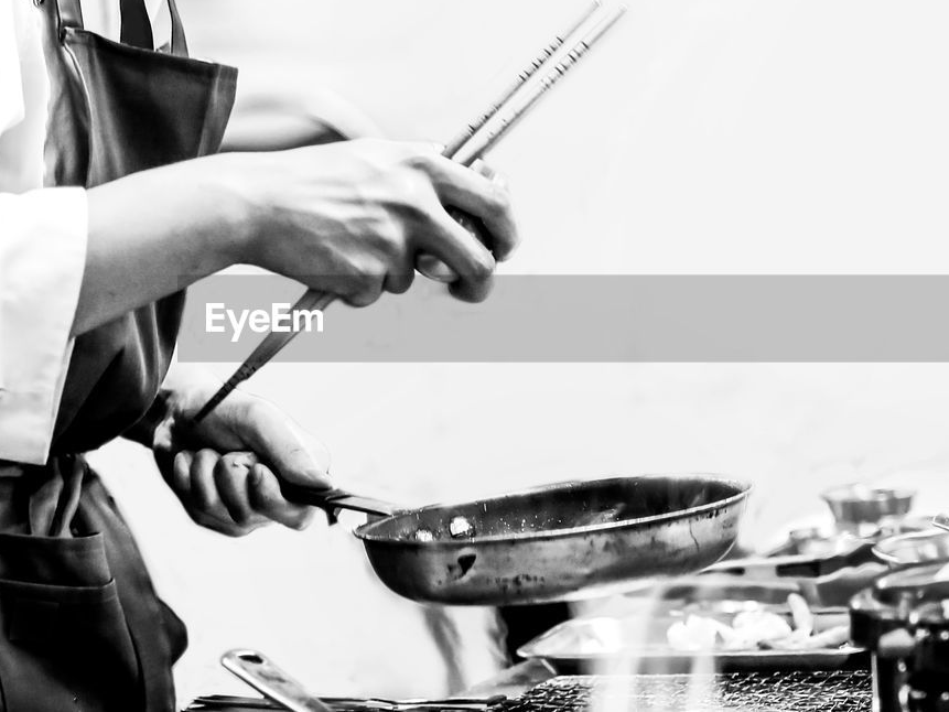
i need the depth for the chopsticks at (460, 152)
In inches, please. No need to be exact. 51 inches
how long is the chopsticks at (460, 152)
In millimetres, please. 389 millimetres
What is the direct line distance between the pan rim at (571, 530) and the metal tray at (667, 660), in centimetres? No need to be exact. 26 centimetres
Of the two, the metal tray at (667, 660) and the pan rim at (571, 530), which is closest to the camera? the pan rim
